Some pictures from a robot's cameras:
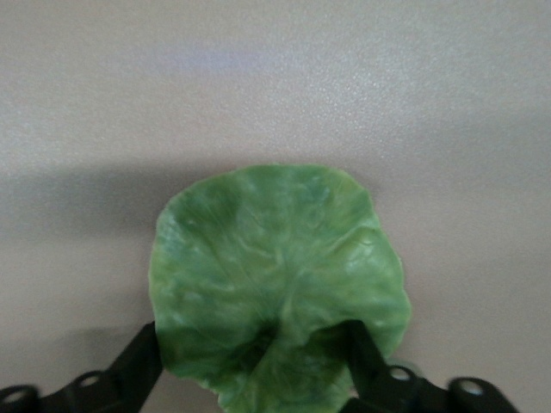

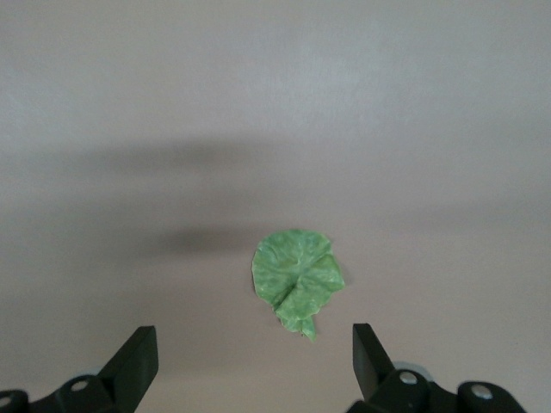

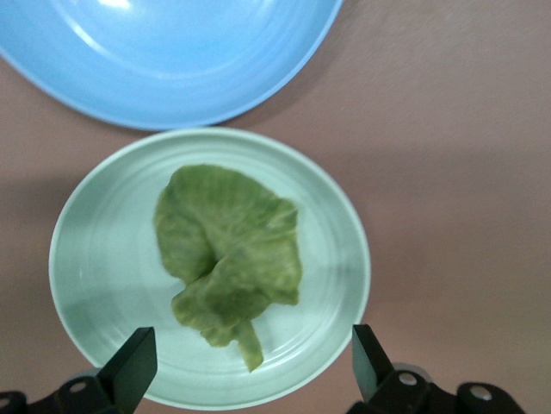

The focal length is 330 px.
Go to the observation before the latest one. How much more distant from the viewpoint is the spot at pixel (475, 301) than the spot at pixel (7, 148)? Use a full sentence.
Measured from the camera, the spot at pixel (475, 301) sits behind the spot at pixel (7, 148) by 6.4 cm.
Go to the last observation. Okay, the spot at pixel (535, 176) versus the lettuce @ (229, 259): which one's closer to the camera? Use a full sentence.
Looking at the spot at pixel (535, 176) and the lettuce @ (229, 259), what sits nearer the lens is the lettuce @ (229, 259).
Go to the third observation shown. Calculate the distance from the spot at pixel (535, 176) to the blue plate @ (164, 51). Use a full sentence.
Measured point to point, the spot at pixel (535, 176) and the blue plate @ (164, 51) are 25.8 cm apart.
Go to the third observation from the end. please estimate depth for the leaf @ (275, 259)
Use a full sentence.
The distance from the camera to the leaf @ (275, 259) is 11.9 cm.
